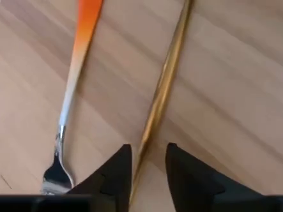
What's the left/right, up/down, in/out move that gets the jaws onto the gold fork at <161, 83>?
0.3 inches to the right, 1.2 inches up, 1.2 inches forward

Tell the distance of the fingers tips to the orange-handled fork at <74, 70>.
3.1 inches

